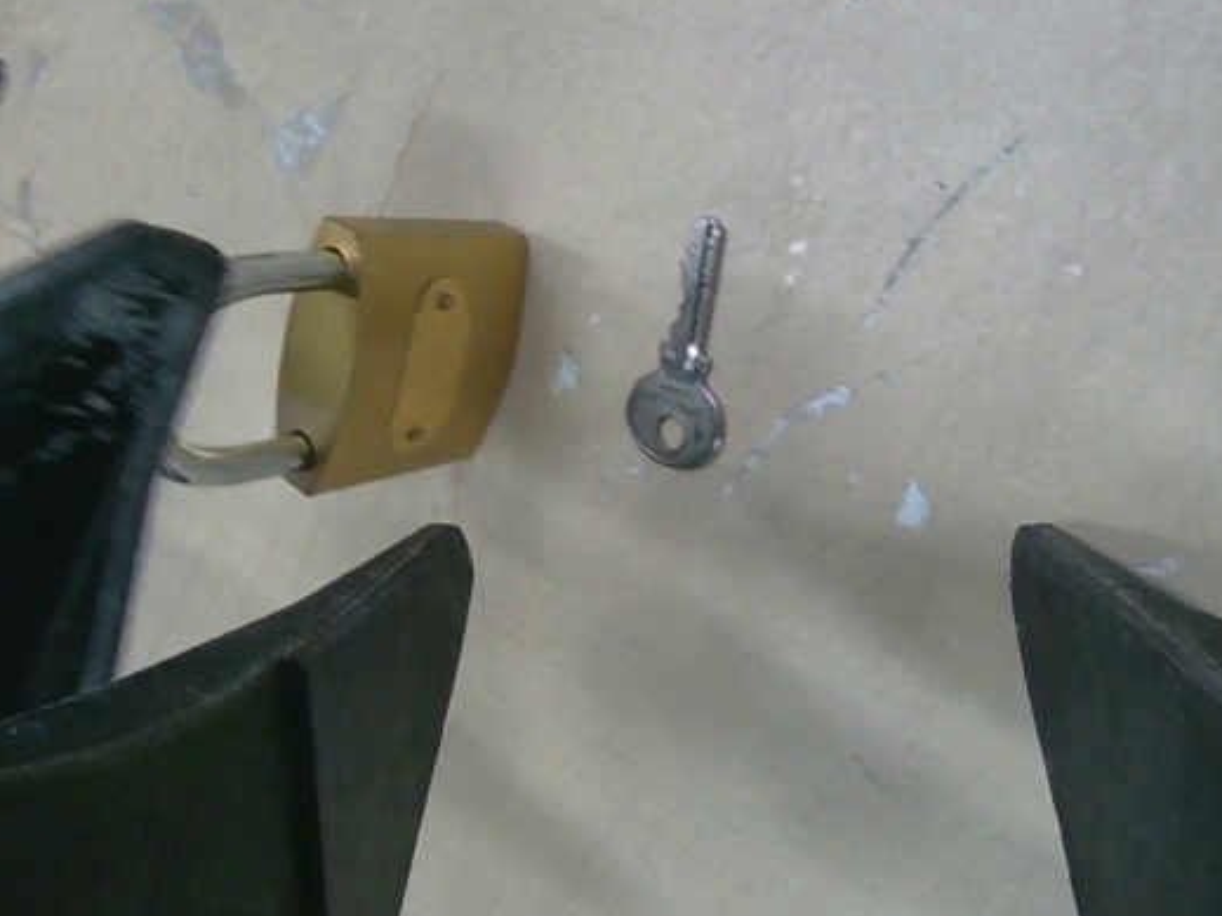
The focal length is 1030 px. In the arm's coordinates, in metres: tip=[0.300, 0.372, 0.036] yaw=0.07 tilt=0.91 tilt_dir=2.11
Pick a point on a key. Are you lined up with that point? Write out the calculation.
Key: pixel (672, 401)
Going straight down, the gripper lands at: (817, 519)
Gap right in the image ~ -0.027 m
Gap up in the image ~ 0.019 m
Image right, in the arm's axes = (cos(yaw), sin(yaw)) = (cos(0.07), sin(0.07)) = (0.998, 0.070)
Image up, in the arm's axes = (-sin(yaw), cos(yaw)) = (-0.070, 0.998)
Move = gap right * image right + gap up * image up = -0.027 * (0.998, 0.070) + 0.019 * (-0.070, 0.998) = (-0.028, 0.017) m
Goal = tip + move = (0.300, 0.372) + (-0.028, 0.017) = (0.272, 0.389) m
Distance to move = sqrt((-0.028)**2 + 0.017**2) = 0.033 m
Lined up (within 0.02 m)? 0.033 >= 0.02, so no
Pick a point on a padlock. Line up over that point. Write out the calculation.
Padlock: pixel (403, 283)
Going straight down, the gripper lands at: (817, 519)
Gap right in the image ~ -0.060 m
Gap up in the image ~ 0.039 m
Image right, in the arm's axes = (cos(yaw), sin(yaw)) = (cos(0.07), sin(0.07)) = (0.998, 0.070)
Image up, in the arm's axes = (-sin(yaw), cos(yaw)) = (-0.070, 0.998)
Move = gap right * image right + gap up * image up = -0.060 * (0.998, 0.070) + 0.039 * (-0.070, 0.998) = (-0.063, 0.035) m
Goal = tip + move = (0.300, 0.372) + (-0.063, 0.035) = (0.237, 0.407) m
Distance to move = sqrt((-0.063)**2 + 0.035**2) = 0.072 m
Lined up to begin with (within 0.02 m)? 0.072 >= 0.02, so no
